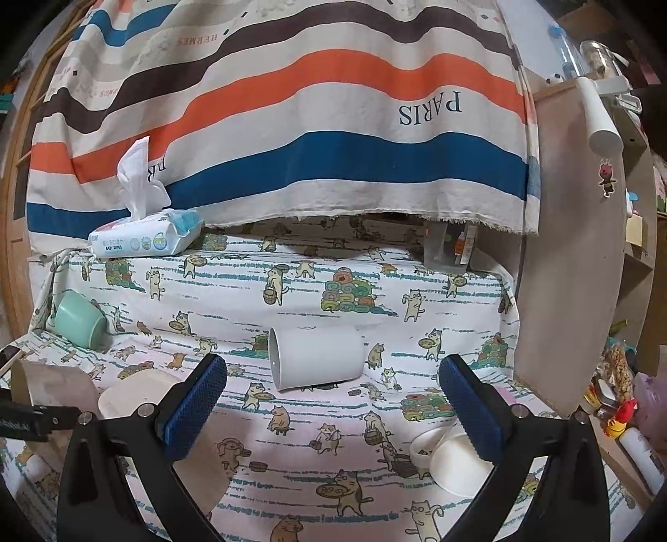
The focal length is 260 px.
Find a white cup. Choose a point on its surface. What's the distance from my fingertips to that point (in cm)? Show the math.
Where the fingertips would meet: at (335, 352), depth: about 12.9 cm
White cup: at (317, 358), depth: about 29.2 cm
Forward = object depth - fingertip depth = 29.2 - 12.9 = 16.3 cm
Right of the fingertips: about -2.1 cm
Down from the fingertips: about 5.4 cm
Distance = sqrt(forward^2 + right^2 + down^2) = sqrt(16.3^2 + (-2.1)^2 + 5.4^2) = 17.3 cm
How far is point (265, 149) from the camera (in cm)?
34.2
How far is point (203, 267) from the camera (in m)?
0.338
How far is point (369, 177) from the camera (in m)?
0.328
